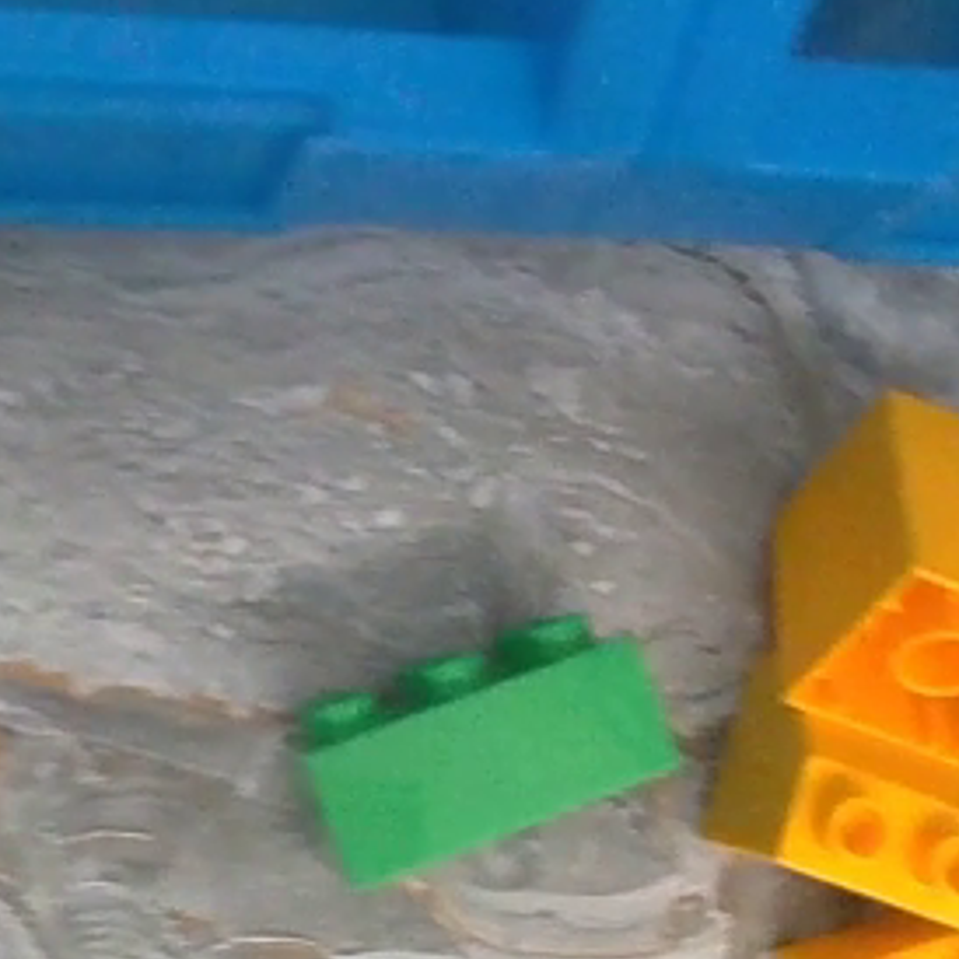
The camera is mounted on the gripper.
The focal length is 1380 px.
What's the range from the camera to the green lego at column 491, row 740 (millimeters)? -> 182 mm
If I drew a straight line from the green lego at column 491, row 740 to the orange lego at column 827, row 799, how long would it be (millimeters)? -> 50 mm
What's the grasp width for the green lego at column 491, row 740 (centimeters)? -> 2.5 cm
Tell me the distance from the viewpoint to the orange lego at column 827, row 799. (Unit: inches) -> 7.5 in
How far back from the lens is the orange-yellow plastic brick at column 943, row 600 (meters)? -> 0.187 m
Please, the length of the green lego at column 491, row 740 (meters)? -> 0.048 m
